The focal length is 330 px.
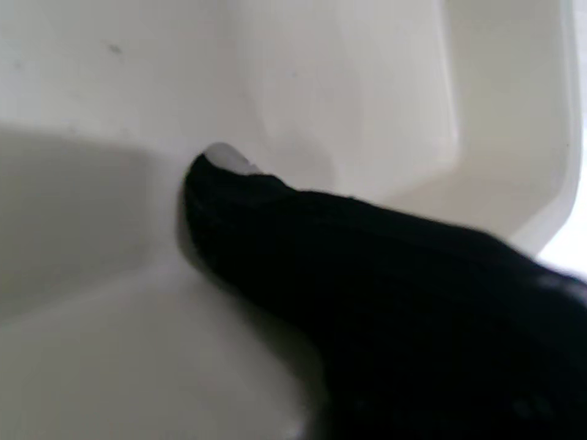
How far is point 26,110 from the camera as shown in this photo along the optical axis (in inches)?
3.50

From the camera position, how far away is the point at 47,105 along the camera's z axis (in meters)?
0.091

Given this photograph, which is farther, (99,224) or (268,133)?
(268,133)

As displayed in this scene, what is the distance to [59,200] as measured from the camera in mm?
96

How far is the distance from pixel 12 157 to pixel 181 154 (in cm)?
4.6

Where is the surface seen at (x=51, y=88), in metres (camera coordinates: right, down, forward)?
(-0.068, -0.037, 0.092)

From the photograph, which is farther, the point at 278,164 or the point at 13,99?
the point at 278,164

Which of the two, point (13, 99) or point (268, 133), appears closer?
point (13, 99)

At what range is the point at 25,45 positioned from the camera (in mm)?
87

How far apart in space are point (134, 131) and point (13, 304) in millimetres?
61

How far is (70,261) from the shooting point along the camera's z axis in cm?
9.9

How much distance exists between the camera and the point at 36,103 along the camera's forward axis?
3.54 inches

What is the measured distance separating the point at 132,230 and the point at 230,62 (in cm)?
6.9

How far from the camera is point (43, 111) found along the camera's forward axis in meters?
0.091

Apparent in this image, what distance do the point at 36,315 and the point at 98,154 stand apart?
5.0 centimetres

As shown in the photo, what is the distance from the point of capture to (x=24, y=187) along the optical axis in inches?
3.58

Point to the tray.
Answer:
(331,91)

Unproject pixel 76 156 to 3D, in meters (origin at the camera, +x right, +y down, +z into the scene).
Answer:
(-0.064, -0.019, 0.097)
